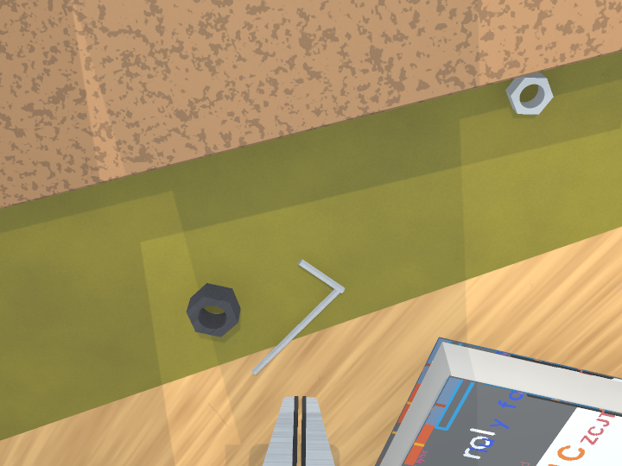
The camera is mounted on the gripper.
From the camera's point of view, is the nut at pixel (211, 319) more than 110 mm away? True or false?

true

From the camera's point of view, is the spot at pixel (36, 150) more than 110 mm away? True or false?

true

From the camera's point of view, is the spot at pixel (52, 410) more than 160 mm away? True or false?

true

From the camera's point of view, is the hex key at pixel (308, 318) more than 200 mm away? True or false?

true

From the camera's point of view, is the spot at pixel (574, 193) more than 140 mm away? True or false?

true

From the camera's point of view, is the spot at pixel (569, 192) more than 400 mm away? True or false?

false

